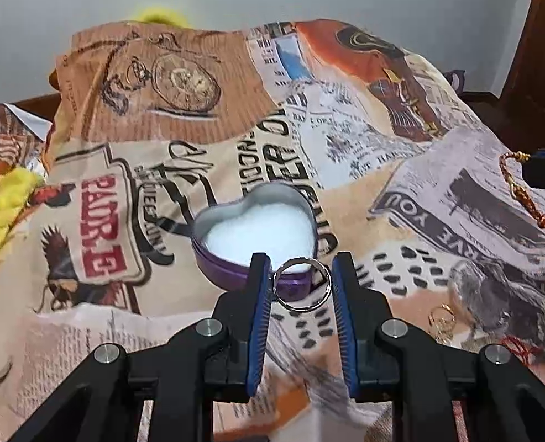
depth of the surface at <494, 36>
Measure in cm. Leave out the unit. 150.8
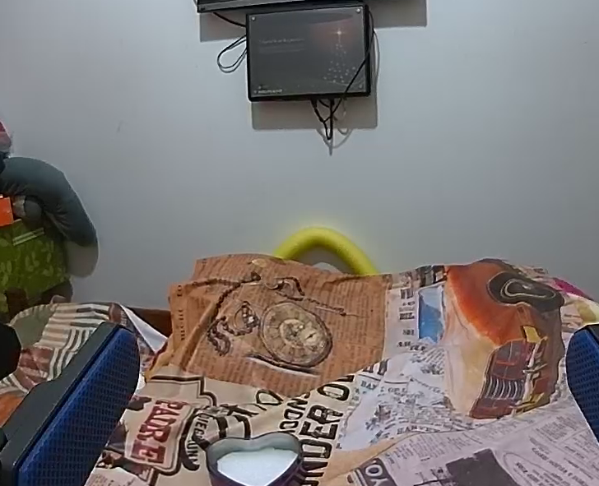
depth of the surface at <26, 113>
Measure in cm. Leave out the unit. 184.8
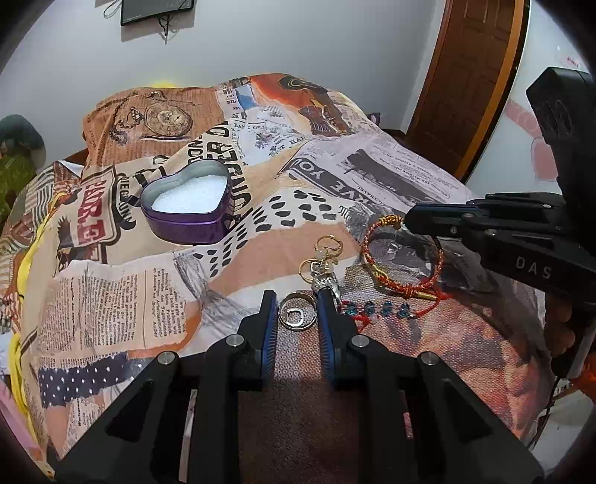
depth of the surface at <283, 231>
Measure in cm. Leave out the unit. 16.5
